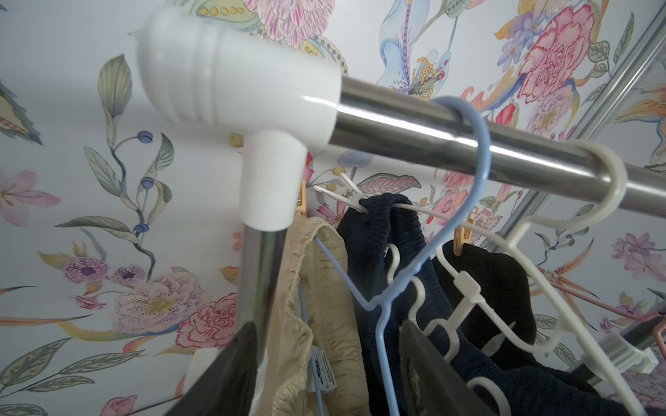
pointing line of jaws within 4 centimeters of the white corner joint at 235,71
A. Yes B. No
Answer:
B.
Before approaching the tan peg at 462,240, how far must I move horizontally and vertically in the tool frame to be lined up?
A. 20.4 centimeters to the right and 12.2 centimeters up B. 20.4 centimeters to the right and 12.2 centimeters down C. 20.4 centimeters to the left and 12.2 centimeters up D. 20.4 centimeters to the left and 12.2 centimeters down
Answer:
B.
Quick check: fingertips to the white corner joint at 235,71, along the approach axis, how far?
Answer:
0.5 centimeters
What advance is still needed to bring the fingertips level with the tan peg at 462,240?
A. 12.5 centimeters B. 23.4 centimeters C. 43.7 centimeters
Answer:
B.
